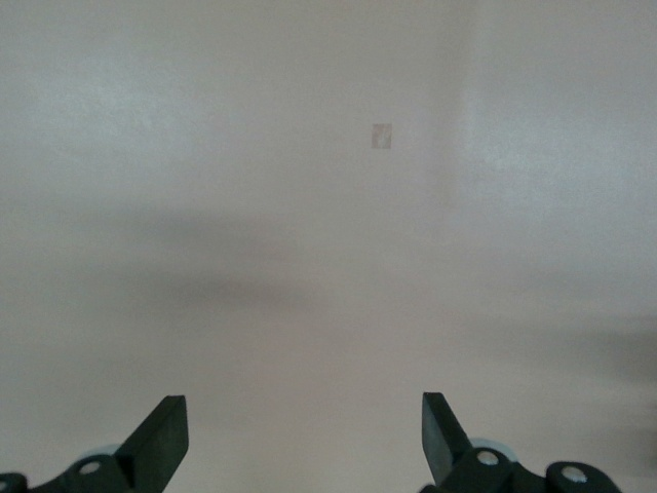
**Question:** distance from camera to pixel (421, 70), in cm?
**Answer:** 47.4

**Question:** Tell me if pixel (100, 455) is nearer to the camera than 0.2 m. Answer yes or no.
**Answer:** Yes.

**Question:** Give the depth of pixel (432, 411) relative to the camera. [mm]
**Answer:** 135

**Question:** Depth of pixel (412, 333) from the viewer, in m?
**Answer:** 0.532

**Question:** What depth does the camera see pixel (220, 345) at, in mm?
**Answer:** 548

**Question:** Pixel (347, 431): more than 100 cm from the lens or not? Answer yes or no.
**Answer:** No.

